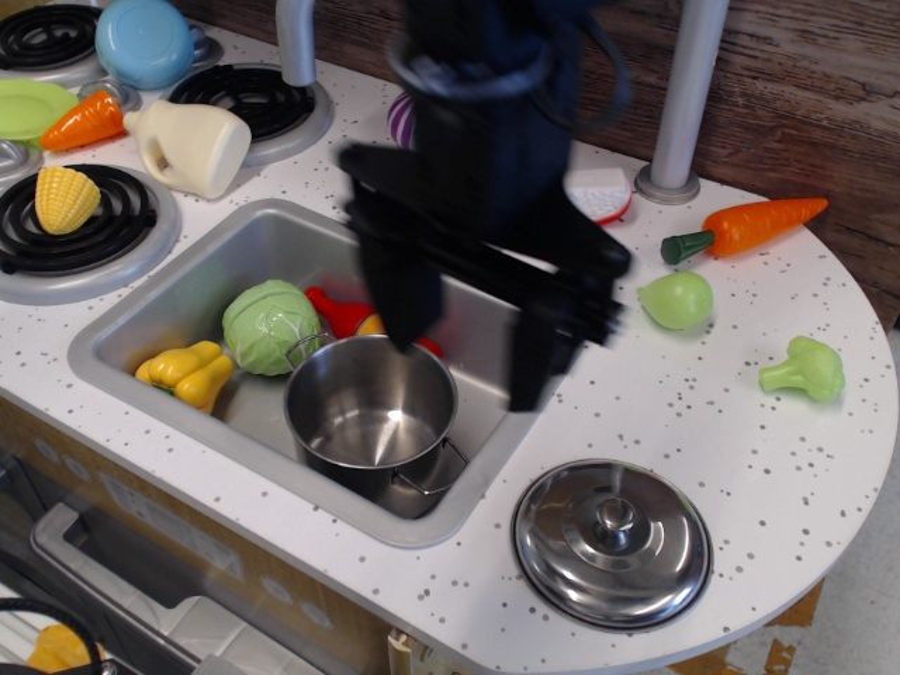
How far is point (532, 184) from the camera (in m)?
0.25
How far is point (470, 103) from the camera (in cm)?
21.0
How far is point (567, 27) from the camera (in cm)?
20.8
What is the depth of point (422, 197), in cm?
25.0
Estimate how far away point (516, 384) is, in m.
0.27
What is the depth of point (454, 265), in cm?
26.9
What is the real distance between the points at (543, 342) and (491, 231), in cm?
3.6
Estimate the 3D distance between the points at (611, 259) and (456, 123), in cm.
5.6
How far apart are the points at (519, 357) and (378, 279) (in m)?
0.06
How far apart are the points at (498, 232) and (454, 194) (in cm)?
1.6
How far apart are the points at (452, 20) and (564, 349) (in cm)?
11.7
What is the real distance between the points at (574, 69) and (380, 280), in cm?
9.0
